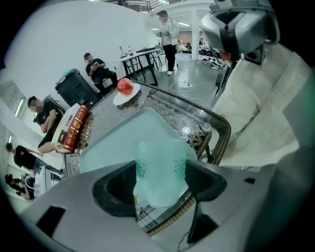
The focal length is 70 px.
Prompt: Which is at a greater distance from the camera, the pale teal tray at (118, 143) or the translucent green dimpled cup at (161, 169)?
Response: The pale teal tray is more distant.

Prompt: The point at (176, 79) and the point at (124, 98): which is further from the camera?
Response: The point at (176, 79), I'd say.

Prompt: Where along the depth axis is the point at (105, 105), counting from the camera?
Response: That's 36.5 cm.

Prompt: What depth would a depth sensor at the camera report for the point at (119, 114)?
Response: It's 30.5 cm away.

Prompt: Which lies at the greater depth: the point at (103, 75) or the point at (136, 70)?
Response: The point at (136, 70) is the farther one.

Prompt: Compute the depth of the point at (150, 105) in camera coordinates.
Response: About 30.0 cm from the camera.

